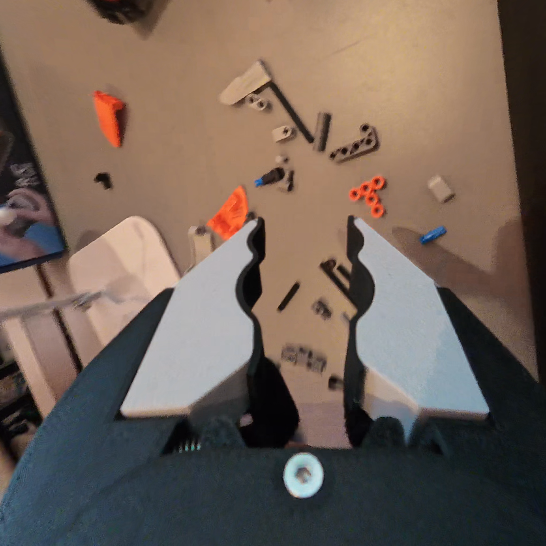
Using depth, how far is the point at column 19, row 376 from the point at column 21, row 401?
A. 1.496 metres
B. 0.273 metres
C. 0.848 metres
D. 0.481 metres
C.
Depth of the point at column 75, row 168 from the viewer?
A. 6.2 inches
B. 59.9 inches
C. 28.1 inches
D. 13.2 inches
D.
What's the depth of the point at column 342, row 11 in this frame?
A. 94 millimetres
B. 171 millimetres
B.
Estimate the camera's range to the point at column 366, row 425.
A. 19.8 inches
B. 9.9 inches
B.
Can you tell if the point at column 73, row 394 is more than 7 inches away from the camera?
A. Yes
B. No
B.
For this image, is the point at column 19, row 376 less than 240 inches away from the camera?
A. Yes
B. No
A.
